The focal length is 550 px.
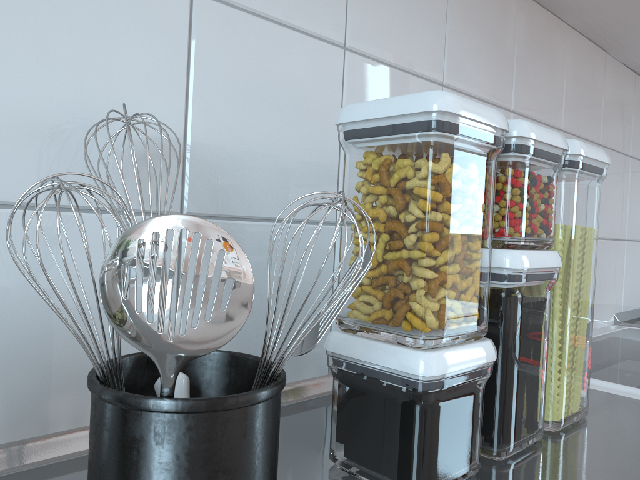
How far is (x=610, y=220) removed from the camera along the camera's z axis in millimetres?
1153

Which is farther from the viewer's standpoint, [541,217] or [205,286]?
[541,217]

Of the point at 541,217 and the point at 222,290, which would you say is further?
the point at 541,217

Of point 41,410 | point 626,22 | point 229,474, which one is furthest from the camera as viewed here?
point 626,22

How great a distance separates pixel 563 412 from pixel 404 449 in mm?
221

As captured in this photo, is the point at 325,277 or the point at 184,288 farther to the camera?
the point at 325,277

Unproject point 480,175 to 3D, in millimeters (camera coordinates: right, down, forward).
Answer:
(120, -39, 377)

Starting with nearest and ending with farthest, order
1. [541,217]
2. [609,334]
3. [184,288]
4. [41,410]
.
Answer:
[184,288], [41,410], [541,217], [609,334]

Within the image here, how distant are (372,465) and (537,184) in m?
0.25

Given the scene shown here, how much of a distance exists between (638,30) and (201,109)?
89 centimetres

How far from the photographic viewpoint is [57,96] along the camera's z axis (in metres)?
0.39

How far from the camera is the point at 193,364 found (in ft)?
1.05

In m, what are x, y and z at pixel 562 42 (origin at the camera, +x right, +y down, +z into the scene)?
(0.45, -0.33, 0.95)

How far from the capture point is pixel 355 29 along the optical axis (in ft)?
1.95

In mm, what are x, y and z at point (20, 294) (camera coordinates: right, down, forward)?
(-192, 41, 376)

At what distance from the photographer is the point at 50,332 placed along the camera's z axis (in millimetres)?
391

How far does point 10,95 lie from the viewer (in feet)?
1.20

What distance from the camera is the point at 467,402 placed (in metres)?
0.38

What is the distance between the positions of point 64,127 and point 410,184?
9.6 inches

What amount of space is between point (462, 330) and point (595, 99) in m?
0.89

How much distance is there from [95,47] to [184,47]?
8 cm

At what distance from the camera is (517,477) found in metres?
0.40

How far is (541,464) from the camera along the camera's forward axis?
1.38 ft
